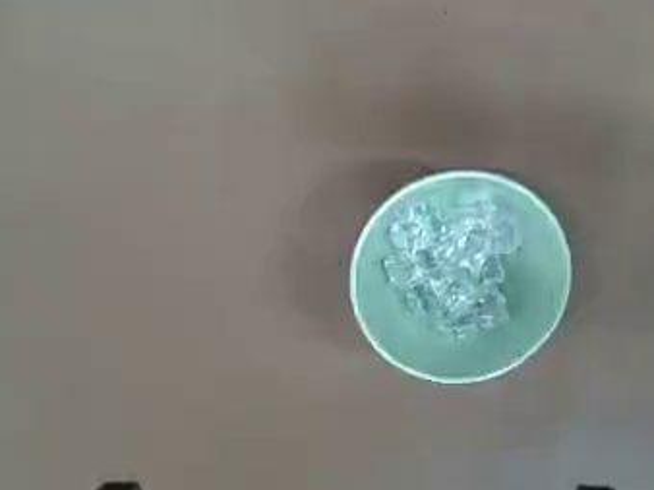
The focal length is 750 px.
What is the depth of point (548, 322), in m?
0.42
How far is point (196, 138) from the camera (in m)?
0.42
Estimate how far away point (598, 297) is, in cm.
47.3
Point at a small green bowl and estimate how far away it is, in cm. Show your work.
Location: (463, 279)
Endpoints: (349, 276), (571, 276)
Size in the image = 571 − 349 = 222 px
Actual size ≈ 12.3 cm
Distance from the camera = focal length × actual size ÷ size in the image = 750 × 12.3 ÷ 222 = 41.6 cm
